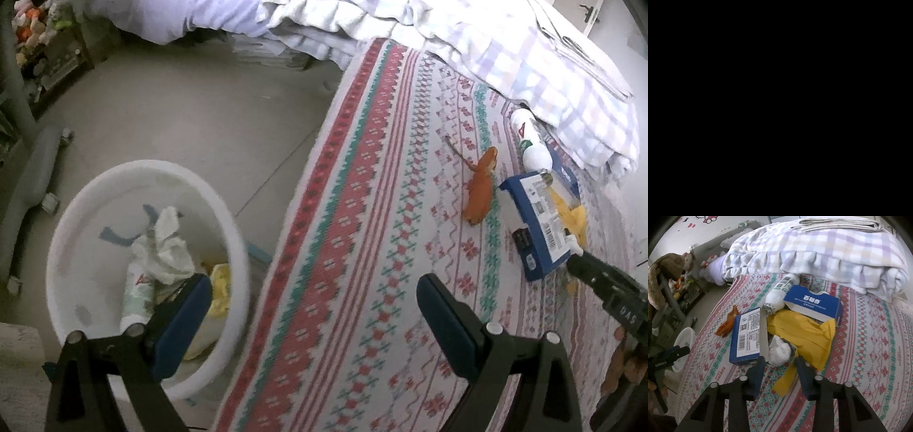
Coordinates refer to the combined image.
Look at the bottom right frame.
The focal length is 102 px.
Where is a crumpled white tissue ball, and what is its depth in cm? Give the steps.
Pixel: (779, 352)
Edge pixels: (773, 366), (784, 342)
Span in pixels = √((784 − 773)² + (366 − 342)²) = 26 px
Actual span ≈ 3.4 cm
Distance = focal length × actual span / span in pixels = 102 × 3.4 / 26 = 13.3 cm
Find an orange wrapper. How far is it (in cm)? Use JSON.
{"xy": [727, 324], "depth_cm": 18.7}
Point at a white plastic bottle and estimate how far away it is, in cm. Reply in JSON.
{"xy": [779, 296], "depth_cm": 16.7}
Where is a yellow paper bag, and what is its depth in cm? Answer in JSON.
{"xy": [805, 335], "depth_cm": 13.7}
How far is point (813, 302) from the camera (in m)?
0.15
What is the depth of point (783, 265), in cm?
18.7
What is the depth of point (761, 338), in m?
0.14
